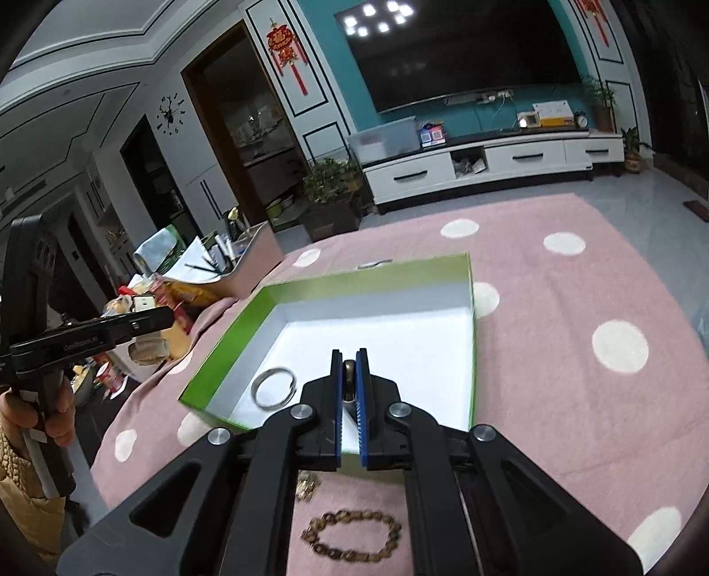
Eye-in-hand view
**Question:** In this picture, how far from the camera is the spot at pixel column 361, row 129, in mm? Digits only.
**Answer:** 1857

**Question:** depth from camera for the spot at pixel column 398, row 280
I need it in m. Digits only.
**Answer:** 0.301

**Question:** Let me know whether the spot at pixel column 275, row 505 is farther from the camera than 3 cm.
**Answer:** yes

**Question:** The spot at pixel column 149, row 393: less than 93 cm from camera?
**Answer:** yes

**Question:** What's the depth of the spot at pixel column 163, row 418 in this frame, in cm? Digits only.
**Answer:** 31.6

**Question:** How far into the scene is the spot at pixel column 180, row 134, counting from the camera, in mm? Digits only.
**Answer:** 2159

